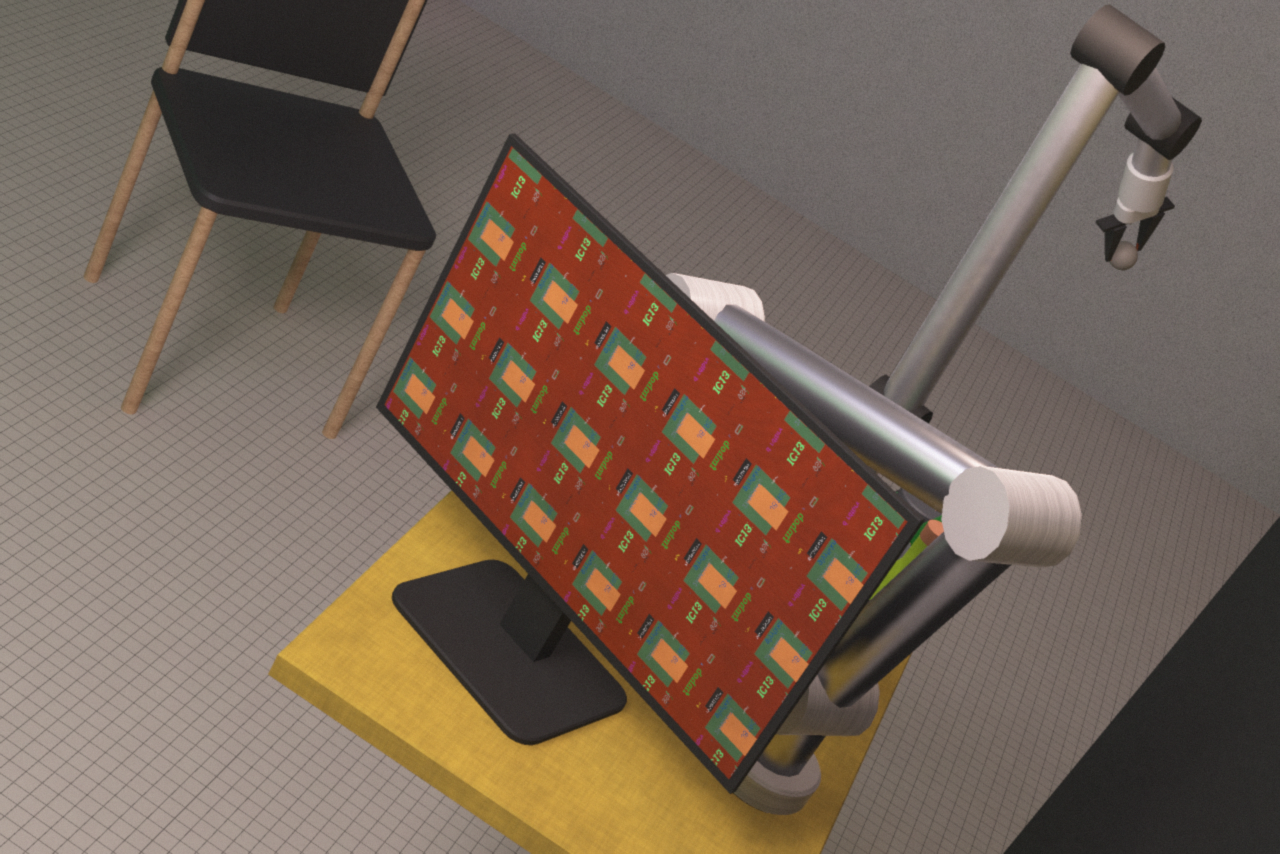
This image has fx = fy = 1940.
**Question:** From this vantage point, how far off is the ball at (x=1124, y=256)?
**Answer:** 262 cm

**Question:** From this vantage point, how far off is the monitor at (x=625, y=488)?
**Answer:** 179 cm

**Question:** From this vantage point, how far off is the spot at (x=37, y=775)?
**Answer:** 263 cm

**Question:** From this vantage point, how far off is the spot at (x=834, y=324)?
**Answer:** 493 cm

